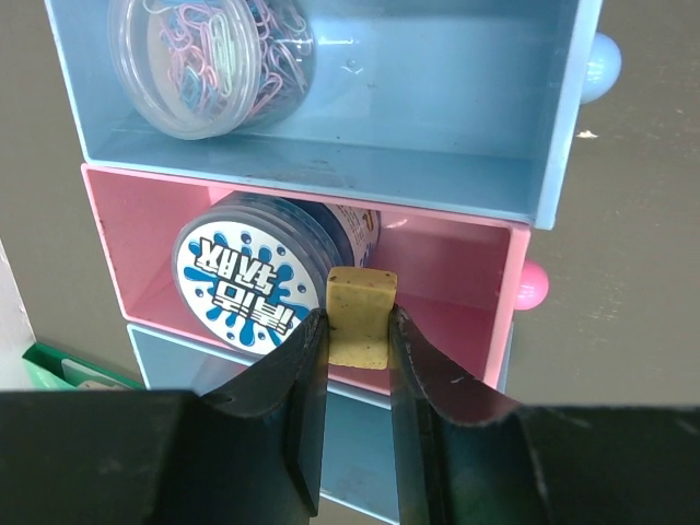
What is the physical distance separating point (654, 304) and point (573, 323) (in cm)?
3.2

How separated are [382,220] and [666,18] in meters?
0.126

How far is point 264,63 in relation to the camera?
15.4cm

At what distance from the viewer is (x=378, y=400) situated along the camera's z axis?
156 mm

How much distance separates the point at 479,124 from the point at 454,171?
35 millimetres

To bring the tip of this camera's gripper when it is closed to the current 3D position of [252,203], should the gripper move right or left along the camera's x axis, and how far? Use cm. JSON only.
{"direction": "left", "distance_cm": 3.7}

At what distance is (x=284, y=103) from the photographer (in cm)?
18.0

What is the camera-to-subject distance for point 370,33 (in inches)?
6.75

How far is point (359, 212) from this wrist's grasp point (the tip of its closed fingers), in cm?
5.4

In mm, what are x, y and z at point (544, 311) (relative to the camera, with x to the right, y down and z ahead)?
(87, 22, 197)

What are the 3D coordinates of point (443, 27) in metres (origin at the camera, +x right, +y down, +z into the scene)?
(0.033, -0.089, 0.161)

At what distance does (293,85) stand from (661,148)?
0.143 metres

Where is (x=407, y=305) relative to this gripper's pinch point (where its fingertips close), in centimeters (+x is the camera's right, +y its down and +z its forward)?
(2.4, 0.1, 5.5)

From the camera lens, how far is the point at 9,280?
1.181 feet

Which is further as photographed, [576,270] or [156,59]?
[576,270]

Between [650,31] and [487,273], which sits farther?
[487,273]

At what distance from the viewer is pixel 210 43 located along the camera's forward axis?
15.1 centimetres

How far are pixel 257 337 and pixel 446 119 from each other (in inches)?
4.57

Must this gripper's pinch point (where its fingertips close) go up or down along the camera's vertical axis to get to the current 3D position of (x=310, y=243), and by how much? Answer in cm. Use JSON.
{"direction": "up", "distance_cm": 2.6}

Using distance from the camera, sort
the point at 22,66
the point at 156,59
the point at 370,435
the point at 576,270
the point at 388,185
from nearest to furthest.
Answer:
the point at 388,185 → the point at 156,59 → the point at 576,270 → the point at 370,435 → the point at 22,66

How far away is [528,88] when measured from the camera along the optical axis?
0.159m

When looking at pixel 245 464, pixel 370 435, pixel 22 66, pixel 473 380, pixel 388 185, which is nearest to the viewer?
pixel 245 464

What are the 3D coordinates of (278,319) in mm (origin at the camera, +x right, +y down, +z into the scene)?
(-29, 21, 160)

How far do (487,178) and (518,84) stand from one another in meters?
0.047

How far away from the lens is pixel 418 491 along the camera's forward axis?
0.070 metres

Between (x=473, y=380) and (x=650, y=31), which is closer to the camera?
(x=473, y=380)

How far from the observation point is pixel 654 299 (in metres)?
0.177
